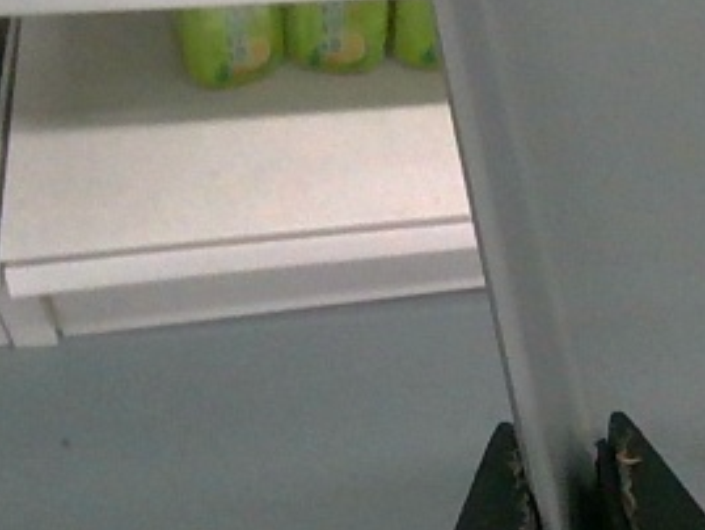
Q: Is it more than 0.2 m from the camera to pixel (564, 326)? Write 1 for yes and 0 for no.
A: 0
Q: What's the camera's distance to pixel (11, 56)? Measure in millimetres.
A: About 1066 mm.
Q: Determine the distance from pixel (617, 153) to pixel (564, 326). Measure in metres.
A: That's roughly 0.02 m.
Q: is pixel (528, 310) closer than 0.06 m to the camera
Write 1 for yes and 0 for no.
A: 0
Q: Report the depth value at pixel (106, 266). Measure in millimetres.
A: I'd estimate 939 mm.
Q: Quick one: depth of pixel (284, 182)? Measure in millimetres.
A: I'd say 975 mm.
